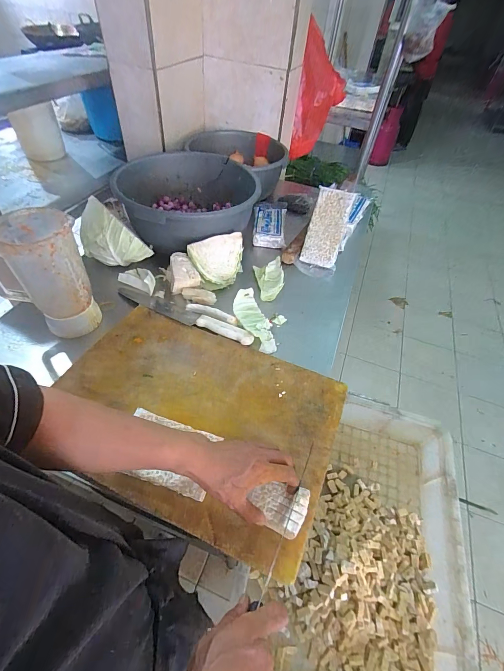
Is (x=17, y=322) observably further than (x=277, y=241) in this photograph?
No

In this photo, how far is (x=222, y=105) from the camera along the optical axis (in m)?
1.08

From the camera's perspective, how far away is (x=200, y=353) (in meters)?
0.62

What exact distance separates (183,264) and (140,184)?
42.5cm

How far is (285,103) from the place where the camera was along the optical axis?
3.487 ft

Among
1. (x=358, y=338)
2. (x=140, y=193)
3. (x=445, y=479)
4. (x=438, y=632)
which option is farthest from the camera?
(x=358, y=338)

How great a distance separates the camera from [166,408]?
0.53 m

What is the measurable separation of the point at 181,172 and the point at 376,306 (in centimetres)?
143.5

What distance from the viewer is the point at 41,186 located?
40.09 inches

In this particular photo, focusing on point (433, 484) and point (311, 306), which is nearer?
point (311, 306)

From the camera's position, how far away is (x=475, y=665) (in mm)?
568

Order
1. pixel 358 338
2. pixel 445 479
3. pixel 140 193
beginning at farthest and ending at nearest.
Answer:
pixel 358 338
pixel 140 193
pixel 445 479

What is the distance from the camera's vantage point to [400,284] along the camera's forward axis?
82.57 inches

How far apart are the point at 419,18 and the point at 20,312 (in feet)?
4.87

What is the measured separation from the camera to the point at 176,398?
54.7 centimetres

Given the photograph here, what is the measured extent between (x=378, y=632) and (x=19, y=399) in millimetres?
802

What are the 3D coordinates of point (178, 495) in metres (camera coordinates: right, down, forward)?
(-0.106, 0.231, 0.452)

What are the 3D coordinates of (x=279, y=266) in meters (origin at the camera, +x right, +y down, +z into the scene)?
(0.071, -0.179, 0.809)

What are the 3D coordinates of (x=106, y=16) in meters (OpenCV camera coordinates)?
(-0.364, -0.797, 0.782)

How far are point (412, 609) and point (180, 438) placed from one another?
2.282 ft

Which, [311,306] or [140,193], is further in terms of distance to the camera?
[140,193]

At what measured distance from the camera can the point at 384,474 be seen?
88.5 centimetres

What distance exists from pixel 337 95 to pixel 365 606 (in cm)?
154.7
